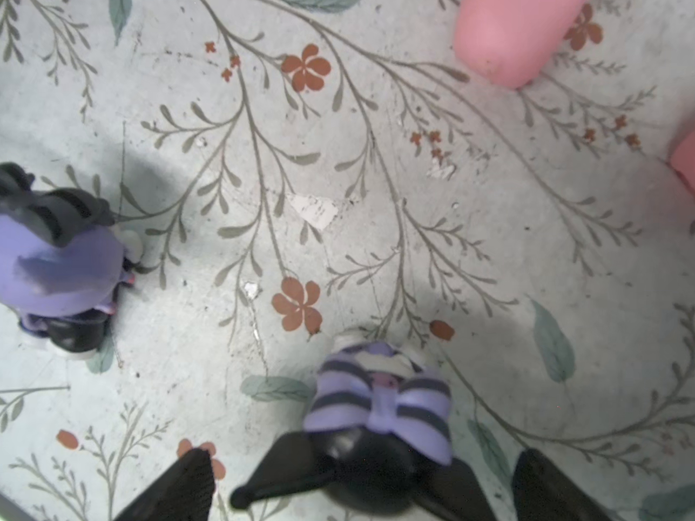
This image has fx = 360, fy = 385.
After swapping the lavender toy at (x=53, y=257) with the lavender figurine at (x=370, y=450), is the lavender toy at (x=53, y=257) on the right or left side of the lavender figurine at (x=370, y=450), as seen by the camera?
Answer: right
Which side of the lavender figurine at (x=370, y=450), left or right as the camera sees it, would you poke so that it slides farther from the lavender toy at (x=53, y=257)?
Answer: left
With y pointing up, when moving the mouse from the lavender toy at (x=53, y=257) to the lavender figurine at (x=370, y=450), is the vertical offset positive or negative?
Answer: negative
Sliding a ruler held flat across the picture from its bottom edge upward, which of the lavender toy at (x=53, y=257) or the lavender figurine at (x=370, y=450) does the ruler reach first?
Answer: the lavender figurine
